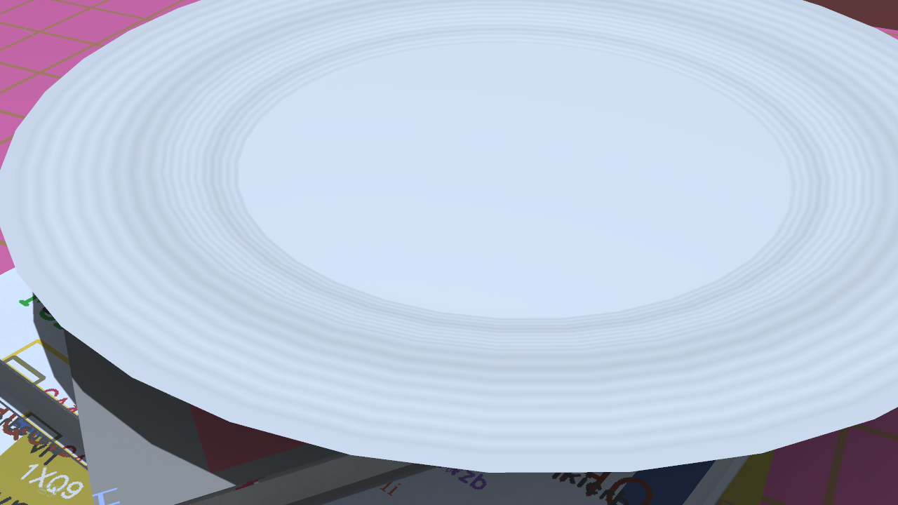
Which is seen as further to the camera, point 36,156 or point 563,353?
point 36,156

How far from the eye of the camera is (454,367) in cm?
15.4

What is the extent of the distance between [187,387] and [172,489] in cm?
1.6

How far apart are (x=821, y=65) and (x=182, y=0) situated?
0.989 feet

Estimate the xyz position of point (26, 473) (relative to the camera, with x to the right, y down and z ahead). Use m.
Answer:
(-0.080, 0.042, 0.186)

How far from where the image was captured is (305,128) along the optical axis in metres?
0.236

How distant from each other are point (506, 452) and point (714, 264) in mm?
74

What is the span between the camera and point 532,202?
0.208 m

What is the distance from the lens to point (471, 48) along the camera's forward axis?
27.4cm

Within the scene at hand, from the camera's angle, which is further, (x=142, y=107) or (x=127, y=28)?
(x=127, y=28)

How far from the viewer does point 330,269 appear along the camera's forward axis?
0.617 feet

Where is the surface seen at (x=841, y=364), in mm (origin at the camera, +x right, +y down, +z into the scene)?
(61, 17, 152)

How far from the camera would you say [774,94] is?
9.58 inches

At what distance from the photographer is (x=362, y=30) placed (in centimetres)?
27.5

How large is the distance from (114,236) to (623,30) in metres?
0.157

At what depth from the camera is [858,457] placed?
0.216 m

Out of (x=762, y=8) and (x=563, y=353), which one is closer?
(x=563, y=353)
